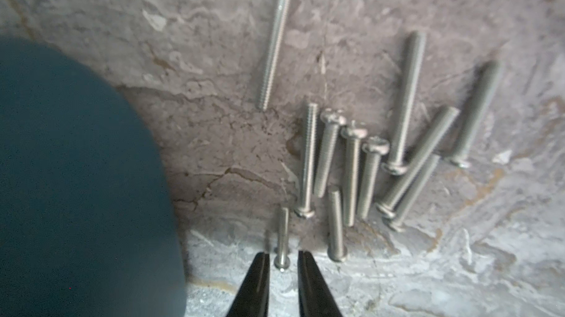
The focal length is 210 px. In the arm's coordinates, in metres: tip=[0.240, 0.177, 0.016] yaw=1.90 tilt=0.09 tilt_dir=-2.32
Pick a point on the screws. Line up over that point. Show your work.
Screws: at (351, 167)
Where the gripper would land: (288, 253)
Gap right in the image ≈ 0.024 m
Gap up in the image ≈ 0.045 m
Image right, in the arm's axes = (cos(yaw), sin(yaw)) = (cos(1.90), sin(1.90)) = (-0.323, 0.946)
Image up, in the arm's axes = (-sin(yaw), cos(yaw)) = (-0.946, -0.323)
Move = gap right × image right + gap up × image up = 0.024 × (-0.323, 0.946) + 0.045 × (-0.946, -0.323) = (-0.050, 0.008) m
New position = tip + move = (0.240, 0.177) + (-0.050, 0.008) = (0.190, 0.185) m
Distance to move = √((-0.050)² + 0.008²) = 0.051 m
Lined up before moving (within 0.02 m)? 0.051 ≥ 0.02, so no
